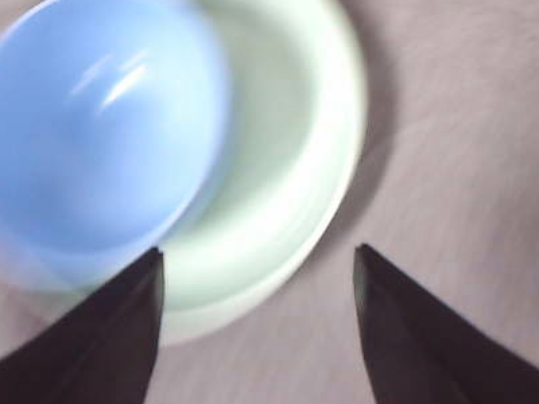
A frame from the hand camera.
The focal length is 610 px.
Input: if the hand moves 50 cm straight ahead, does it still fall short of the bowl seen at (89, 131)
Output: No.
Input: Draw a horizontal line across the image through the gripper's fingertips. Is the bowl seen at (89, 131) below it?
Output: No.
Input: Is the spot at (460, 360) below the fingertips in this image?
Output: Yes.
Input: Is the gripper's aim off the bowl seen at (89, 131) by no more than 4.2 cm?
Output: No.
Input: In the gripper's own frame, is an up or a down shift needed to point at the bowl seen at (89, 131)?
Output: Down.
